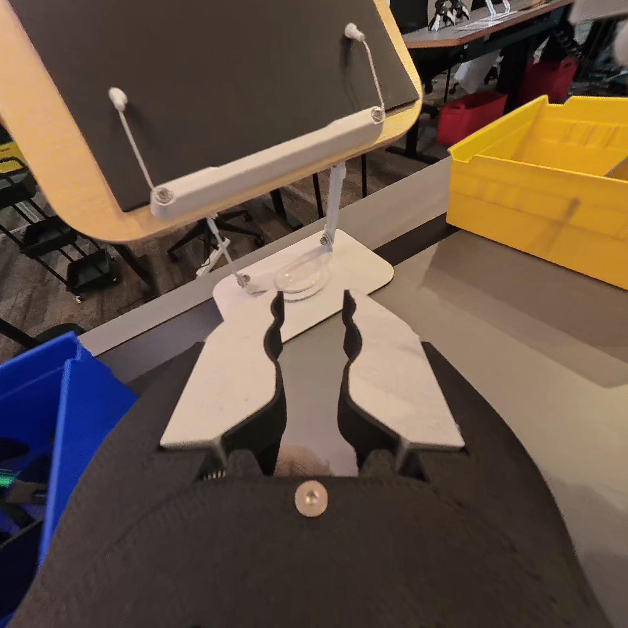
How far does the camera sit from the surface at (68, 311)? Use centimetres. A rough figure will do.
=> 170 cm
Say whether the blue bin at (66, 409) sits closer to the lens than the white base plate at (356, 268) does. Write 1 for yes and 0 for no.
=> 1
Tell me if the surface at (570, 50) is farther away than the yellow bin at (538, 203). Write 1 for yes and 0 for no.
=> 1
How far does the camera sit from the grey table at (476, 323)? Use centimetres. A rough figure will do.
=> 28 cm
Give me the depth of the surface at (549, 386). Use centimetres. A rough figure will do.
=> 23 cm
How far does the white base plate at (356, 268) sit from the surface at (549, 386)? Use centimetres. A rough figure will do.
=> 24 cm
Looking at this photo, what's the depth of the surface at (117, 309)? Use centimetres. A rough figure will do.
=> 163 cm
